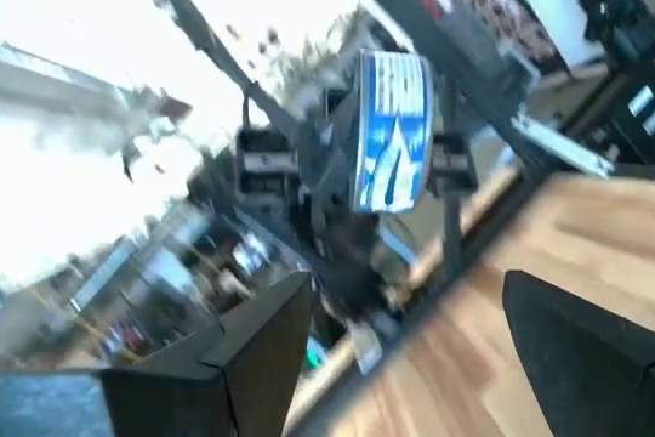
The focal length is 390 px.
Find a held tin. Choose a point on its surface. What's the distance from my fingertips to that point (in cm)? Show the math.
Where the fingertips would meet: pixel (413, 291), depth ≈ 11.0 cm
Held tin: pixel (389, 131), depth ≈ 19.5 cm
Forward = object depth - fingertip depth = 19.5 - 11.0 = 8.5 cm
Right of the fingertips ≈ -0.4 cm
Down from the fingertips ≈ -6.4 cm
Straight-line distance = sqrt(forward^2 + right^2 + down^2) = sqrt(8.5^2 + (-0.4)^2 + (-6.4)^2) = 10.6 cm
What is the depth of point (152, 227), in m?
3.792
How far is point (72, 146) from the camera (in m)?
3.304
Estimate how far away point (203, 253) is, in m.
3.969
